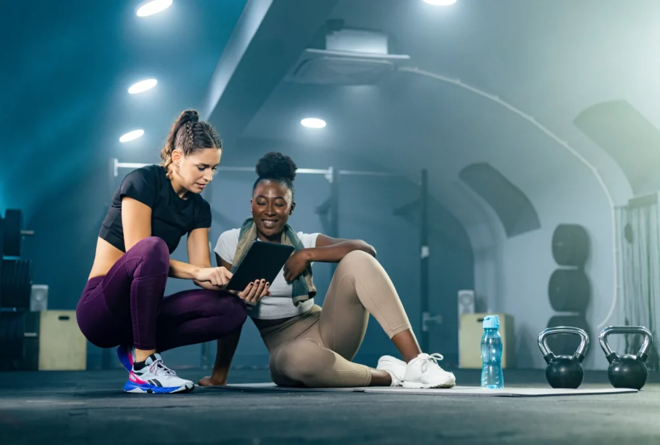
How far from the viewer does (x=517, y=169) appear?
624 cm

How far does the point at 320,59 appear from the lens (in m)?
4.82

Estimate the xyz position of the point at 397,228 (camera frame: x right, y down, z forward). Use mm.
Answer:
(724, 69, 8023)

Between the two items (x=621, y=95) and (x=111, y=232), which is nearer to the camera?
(x=111, y=232)

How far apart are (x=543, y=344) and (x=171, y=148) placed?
149 centimetres

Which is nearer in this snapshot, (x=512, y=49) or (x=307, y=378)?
(x=307, y=378)

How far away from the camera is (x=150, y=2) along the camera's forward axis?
156 inches

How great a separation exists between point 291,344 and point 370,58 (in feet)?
9.11

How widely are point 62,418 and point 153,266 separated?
67 cm

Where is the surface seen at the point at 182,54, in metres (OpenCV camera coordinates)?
(-0.98, -1.11, 4.94)

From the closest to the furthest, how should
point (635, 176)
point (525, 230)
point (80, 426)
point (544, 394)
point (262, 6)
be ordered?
point (80, 426) < point (544, 394) < point (262, 6) < point (635, 176) < point (525, 230)

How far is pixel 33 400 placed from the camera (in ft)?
7.11

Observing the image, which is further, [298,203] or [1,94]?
[298,203]

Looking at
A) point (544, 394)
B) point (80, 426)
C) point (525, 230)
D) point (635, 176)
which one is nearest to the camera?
point (80, 426)

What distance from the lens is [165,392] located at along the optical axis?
2.28 meters

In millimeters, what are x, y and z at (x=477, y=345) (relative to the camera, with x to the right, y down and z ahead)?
(1284, 1069, 6484)

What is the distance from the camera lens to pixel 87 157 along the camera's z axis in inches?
268

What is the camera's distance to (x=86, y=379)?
13.2 feet

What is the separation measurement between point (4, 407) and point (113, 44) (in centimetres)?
294

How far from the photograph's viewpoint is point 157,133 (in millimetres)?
6848

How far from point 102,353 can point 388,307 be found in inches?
202

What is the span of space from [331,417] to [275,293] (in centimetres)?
108

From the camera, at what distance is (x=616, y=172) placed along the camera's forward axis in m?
5.38
